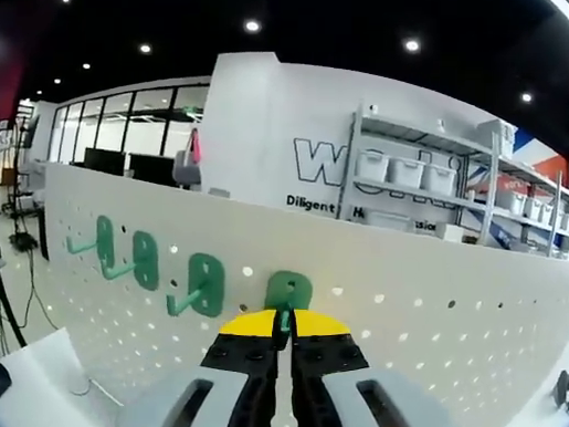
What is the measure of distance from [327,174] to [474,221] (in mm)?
1964

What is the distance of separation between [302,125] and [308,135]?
5.38 inches

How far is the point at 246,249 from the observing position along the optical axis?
128mm

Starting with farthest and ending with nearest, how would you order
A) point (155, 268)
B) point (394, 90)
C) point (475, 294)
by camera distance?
point (394, 90) → point (155, 268) → point (475, 294)

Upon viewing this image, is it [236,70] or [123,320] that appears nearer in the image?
[123,320]

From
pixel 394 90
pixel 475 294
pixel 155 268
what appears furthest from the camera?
pixel 394 90

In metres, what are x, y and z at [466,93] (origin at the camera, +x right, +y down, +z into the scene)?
(2.329, -1.486, 1.993)

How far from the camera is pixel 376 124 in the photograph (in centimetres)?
192.9

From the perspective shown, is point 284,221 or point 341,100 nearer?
point 284,221

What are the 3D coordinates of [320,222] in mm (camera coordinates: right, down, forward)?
(19, 5, 119)

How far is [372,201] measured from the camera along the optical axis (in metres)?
2.40

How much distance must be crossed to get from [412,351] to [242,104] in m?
2.65

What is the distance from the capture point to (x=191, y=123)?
125.56 inches

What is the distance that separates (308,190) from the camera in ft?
8.33

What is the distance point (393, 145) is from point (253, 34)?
2.18m

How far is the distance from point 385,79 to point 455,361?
2.90 meters

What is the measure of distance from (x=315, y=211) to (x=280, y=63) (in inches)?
72.59

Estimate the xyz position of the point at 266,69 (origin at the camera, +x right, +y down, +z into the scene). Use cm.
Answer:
(-20.2, -163.3, 228.7)

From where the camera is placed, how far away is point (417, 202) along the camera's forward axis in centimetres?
231.7

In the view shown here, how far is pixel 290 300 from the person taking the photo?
12.6 centimetres

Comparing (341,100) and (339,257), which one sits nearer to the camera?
(339,257)

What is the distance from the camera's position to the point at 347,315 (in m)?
0.12

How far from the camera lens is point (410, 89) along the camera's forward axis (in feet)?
7.20
